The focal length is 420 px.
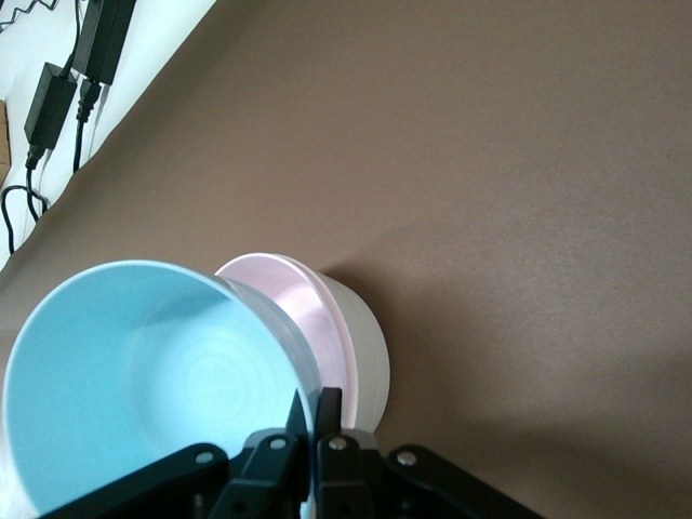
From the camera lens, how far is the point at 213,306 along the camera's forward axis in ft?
0.550

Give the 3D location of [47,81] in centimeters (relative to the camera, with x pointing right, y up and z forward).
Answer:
(-40.3, 24.0, 55.4)

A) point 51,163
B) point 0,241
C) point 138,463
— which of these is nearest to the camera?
point 138,463

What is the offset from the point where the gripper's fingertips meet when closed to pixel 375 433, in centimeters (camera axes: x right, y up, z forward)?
(2.5, -2.9, 5.3)

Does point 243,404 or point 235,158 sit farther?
point 235,158

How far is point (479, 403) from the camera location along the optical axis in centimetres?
18.6

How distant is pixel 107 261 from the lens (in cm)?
43.3

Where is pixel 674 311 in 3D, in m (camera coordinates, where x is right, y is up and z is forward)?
(0.116, -0.018, 0.147)

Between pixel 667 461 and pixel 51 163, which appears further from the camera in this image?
pixel 51 163

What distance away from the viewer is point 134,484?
99 mm

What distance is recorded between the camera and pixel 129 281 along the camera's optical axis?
14.5cm

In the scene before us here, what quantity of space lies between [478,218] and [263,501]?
150mm

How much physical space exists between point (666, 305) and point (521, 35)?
13.2cm

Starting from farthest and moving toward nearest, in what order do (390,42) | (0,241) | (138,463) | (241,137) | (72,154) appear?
(0,241), (72,154), (241,137), (390,42), (138,463)

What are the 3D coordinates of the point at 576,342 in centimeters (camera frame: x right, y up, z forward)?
(9.1, -3.2, 16.5)

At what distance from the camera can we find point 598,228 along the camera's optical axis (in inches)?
6.47

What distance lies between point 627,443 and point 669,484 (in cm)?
1.6

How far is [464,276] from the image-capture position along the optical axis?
0.196m

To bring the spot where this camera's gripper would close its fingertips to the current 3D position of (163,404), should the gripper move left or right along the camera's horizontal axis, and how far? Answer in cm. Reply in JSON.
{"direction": "left", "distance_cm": 6.7}

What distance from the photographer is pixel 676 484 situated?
143 millimetres

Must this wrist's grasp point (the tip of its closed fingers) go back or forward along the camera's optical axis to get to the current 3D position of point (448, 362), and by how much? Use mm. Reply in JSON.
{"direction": "forward", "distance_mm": 33}

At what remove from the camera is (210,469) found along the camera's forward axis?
4.14 inches

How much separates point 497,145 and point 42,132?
63.8cm

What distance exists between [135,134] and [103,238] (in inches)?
4.56

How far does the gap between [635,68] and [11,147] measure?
0.932 m

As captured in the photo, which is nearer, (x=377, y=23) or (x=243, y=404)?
(x=243, y=404)

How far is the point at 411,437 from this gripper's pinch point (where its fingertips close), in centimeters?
6.4
